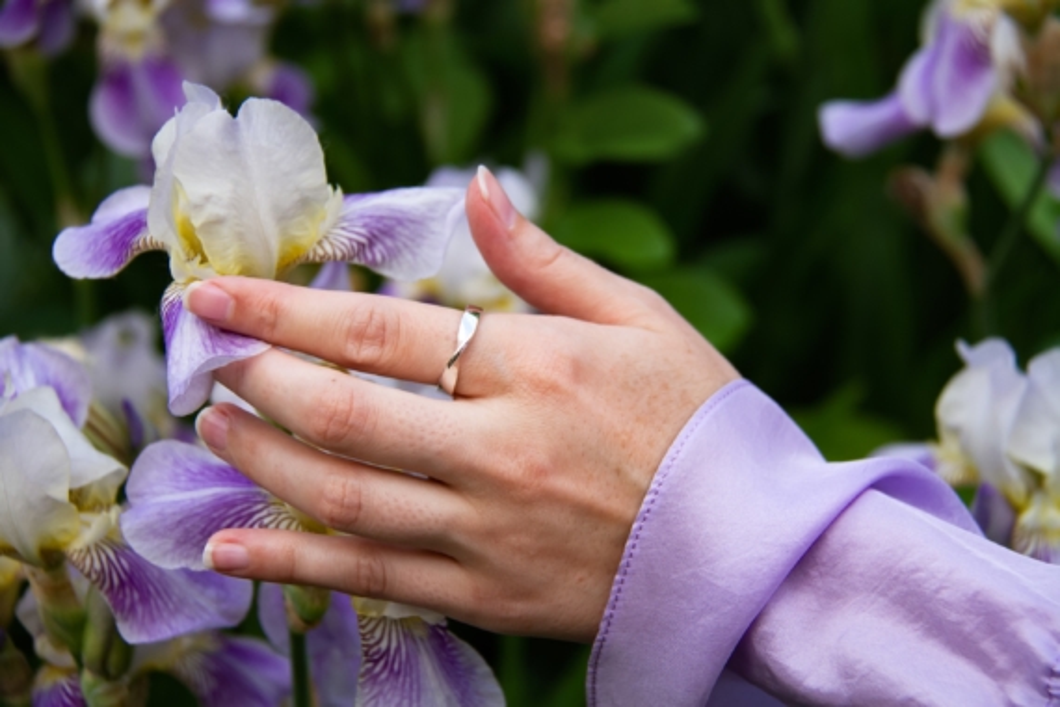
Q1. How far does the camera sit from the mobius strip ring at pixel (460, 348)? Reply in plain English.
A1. The depth is 14.7 inches.

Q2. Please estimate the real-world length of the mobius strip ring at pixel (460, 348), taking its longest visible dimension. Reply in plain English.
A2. I'd say 0.8 inches.

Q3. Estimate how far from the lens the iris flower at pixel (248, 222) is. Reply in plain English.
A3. Somewhere near 14.8 inches.

